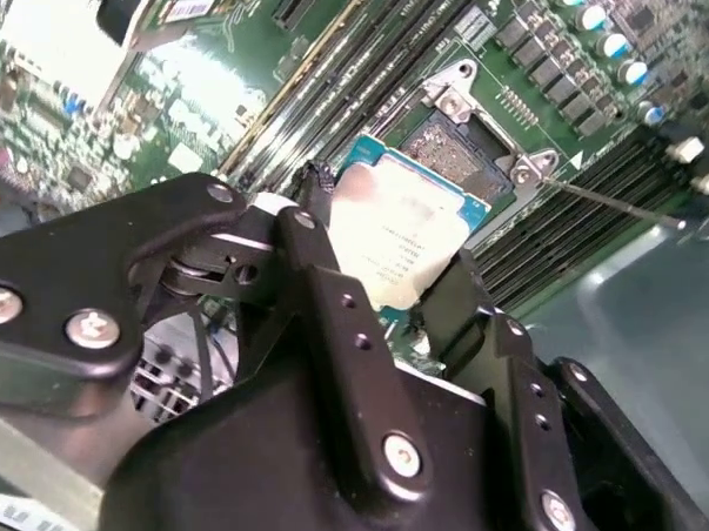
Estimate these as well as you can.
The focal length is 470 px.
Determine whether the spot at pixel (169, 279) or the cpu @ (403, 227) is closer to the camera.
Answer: It's the spot at pixel (169, 279).
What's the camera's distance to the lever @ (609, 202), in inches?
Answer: About 8.4 inches from the camera.
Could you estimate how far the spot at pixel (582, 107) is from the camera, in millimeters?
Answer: It's 192 millimeters away.
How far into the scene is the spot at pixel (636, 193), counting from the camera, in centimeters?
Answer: Roughly 21.4 centimeters.
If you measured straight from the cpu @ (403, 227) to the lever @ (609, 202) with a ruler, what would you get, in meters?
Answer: Somewhere around 0.123 meters.
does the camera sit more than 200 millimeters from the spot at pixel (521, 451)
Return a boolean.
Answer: false
